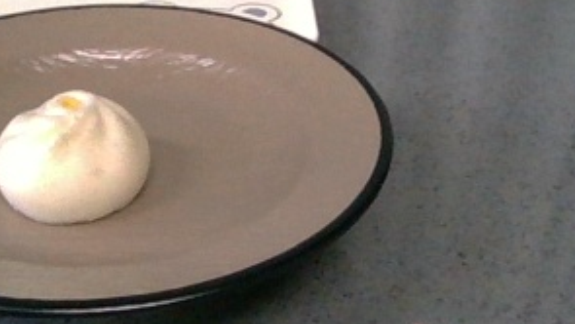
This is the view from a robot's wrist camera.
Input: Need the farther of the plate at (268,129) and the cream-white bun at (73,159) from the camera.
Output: the plate
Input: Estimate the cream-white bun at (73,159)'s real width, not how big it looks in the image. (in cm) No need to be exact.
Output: I'd estimate 5 cm.
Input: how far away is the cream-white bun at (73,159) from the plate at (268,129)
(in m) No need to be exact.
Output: About 0.10 m, straight-line.
